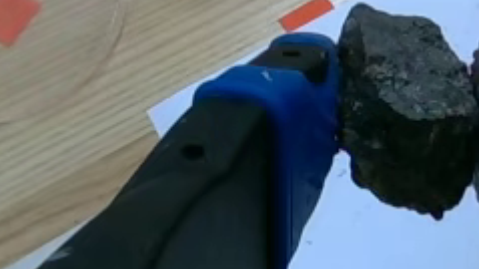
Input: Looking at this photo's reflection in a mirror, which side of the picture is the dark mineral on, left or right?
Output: left
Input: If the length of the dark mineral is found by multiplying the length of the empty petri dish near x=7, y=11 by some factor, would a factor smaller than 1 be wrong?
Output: no
